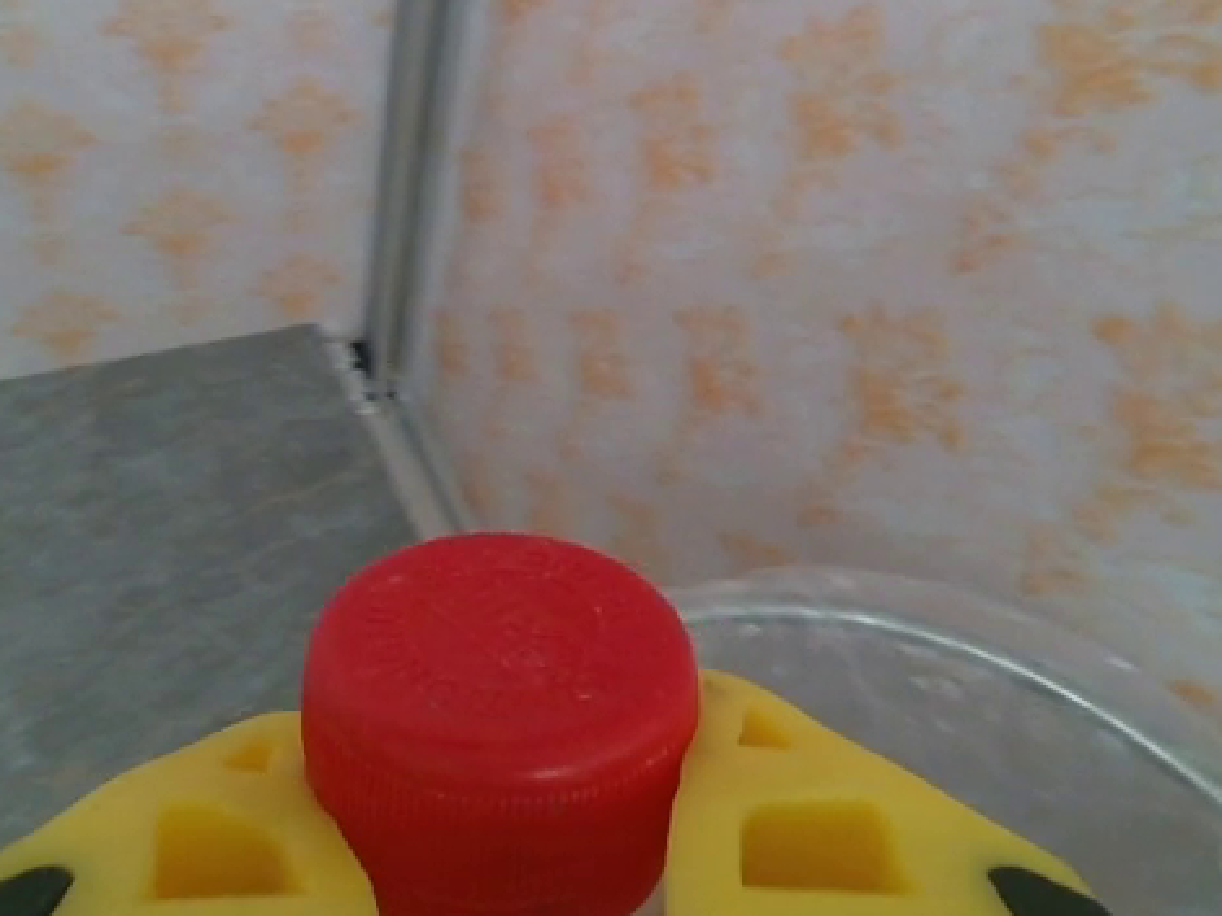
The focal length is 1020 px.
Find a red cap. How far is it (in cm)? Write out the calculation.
Location: (502, 691)
Endpoints: (305, 699), (676, 785)
Apparent span = √((676 - 305)² + (785 - 699)²) = 381 px
Physical span ≈ 2.8 cm
Distance from the camera = focal length × physical span / apparent span = 1020 × 2.8 / 381 = 7.5 cm
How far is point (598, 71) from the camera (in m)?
0.44
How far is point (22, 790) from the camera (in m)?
0.45
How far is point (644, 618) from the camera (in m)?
0.08
